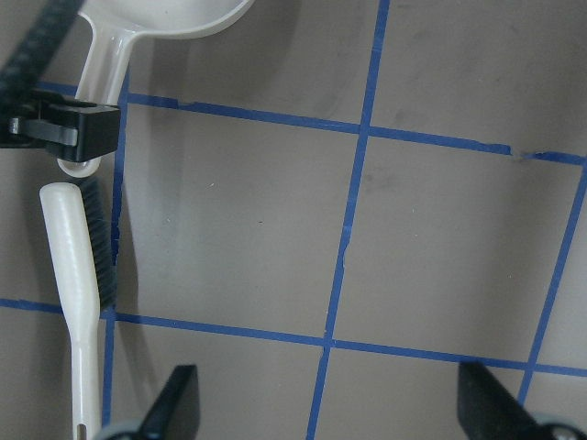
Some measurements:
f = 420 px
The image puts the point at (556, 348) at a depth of 48cm.
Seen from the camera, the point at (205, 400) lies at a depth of 49cm.
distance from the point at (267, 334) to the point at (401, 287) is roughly 16cm
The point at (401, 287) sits 47cm from the camera.
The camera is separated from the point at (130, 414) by 50cm.
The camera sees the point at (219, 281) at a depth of 46cm.
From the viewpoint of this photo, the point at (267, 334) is 48cm away.
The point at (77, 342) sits 41cm from the camera.
